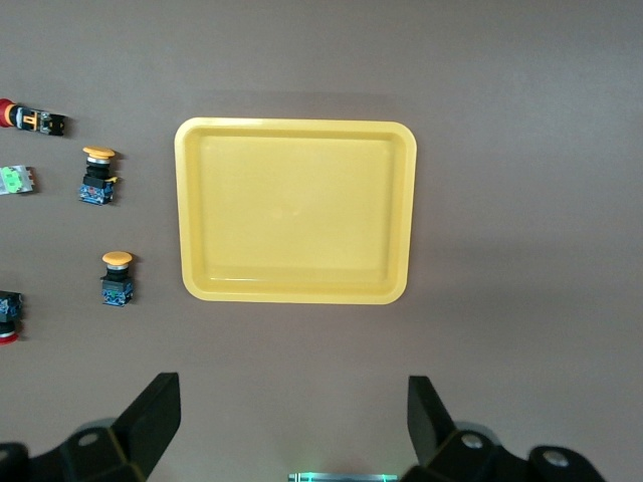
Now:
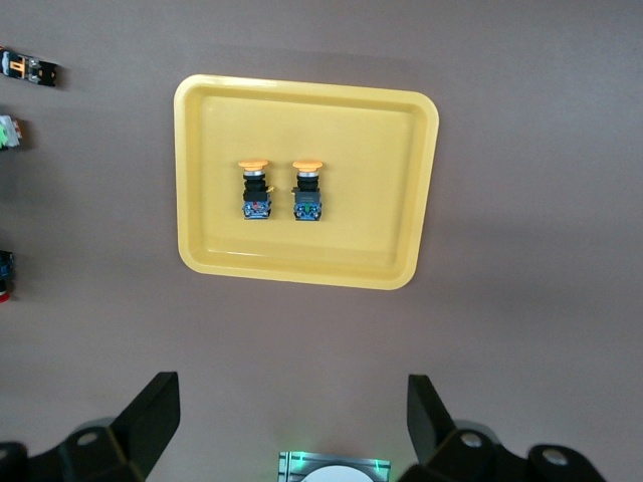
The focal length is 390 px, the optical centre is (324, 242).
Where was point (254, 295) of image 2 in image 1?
[256, 319]
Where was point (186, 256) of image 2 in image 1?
[190, 285]
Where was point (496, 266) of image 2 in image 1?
[481, 276]
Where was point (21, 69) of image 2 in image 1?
[33, 122]
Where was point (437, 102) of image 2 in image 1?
[413, 130]
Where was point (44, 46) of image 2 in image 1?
[54, 100]
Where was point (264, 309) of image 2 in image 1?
[266, 332]
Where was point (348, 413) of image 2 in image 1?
[352, 429]
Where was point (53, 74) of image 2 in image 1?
[62, 125]
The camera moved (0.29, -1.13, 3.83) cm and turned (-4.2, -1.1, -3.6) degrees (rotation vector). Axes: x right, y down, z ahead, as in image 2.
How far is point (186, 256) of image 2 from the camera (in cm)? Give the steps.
Same point in image 1: (190, 285)
Lens distortion: small
Corrected for the turn = (190, 285) rotated by (4.2, 1.1, 3.6) degrees = (197, 248)
Parallax in x = 197 - 186 = 11 px
Pixels from centre = 197 - 324 = -127 px
Depth = (focal length × move right - pixels from centre × move ahead) / parallax = (390 × 0.29 - (-127) × 3.83) / 11 = (113.1 - (-486.41)) / 11 = 599.51 / 11 = 54.5 cm
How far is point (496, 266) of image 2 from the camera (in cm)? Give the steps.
Same point in image 1: (481, 276)
Lens distortion: small
Corrected for the turn = (481, 276) rotated by (4.2, 1.1, 3.6) degrees = (487, 258)
Parallax in x = 487 - 496 = -9 px, too small to triangulate
Depth by eye ≈ 56.2 cm
